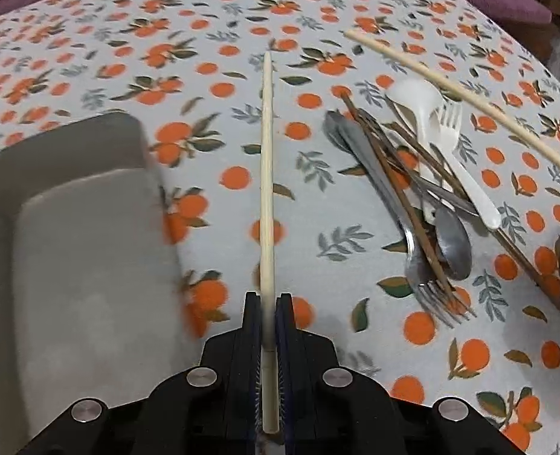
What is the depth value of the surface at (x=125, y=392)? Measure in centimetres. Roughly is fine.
~18 centimetres

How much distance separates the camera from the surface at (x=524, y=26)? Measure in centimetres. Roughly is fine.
~83 centimetres

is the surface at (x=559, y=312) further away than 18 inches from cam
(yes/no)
no

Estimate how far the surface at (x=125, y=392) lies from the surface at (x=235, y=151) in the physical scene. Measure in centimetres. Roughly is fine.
~18 centimetres

